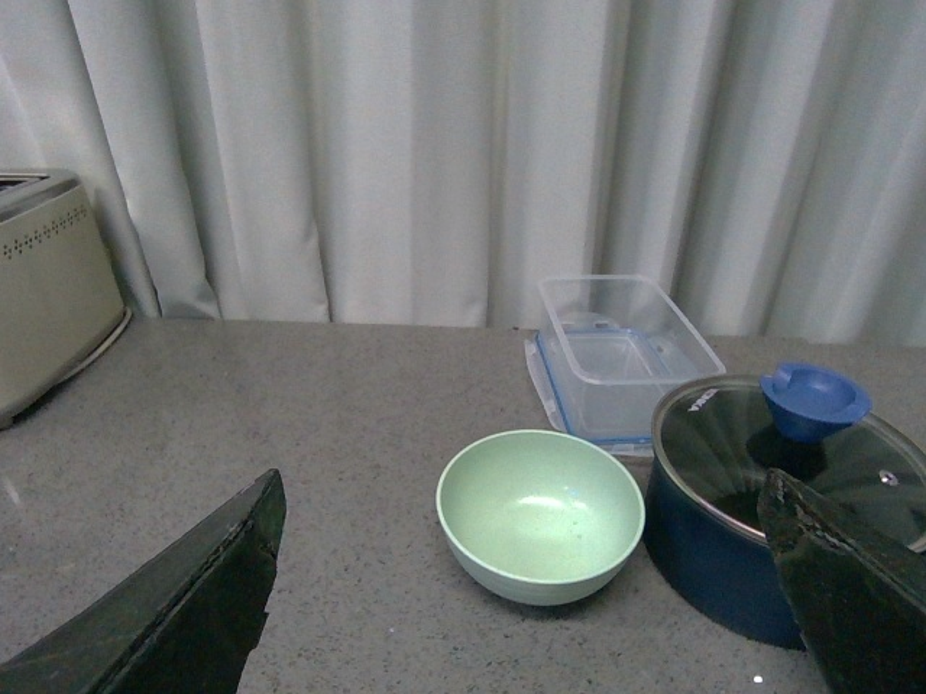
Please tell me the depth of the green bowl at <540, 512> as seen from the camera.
17.3 inches
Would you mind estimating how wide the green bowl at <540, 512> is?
5.4 inches
